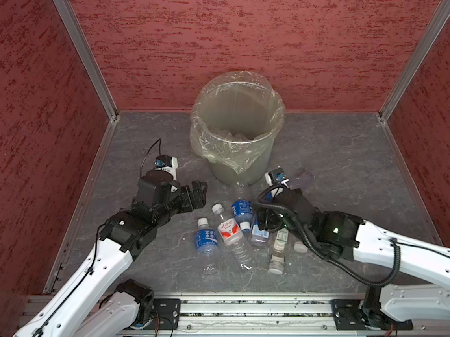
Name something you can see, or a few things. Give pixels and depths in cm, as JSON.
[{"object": "clear plastic bin liner", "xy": [235, 113], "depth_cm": 102.4}]
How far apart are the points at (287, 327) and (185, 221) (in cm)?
41.9
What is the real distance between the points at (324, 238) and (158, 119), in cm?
89.3
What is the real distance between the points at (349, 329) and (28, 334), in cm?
70.8
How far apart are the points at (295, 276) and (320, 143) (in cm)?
52.3
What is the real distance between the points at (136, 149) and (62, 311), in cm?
73.7
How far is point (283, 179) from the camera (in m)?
0.649
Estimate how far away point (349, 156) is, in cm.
110.0
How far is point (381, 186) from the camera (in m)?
1.018
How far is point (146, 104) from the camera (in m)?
1.246
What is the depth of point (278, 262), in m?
0.808
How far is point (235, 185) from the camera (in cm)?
96.7
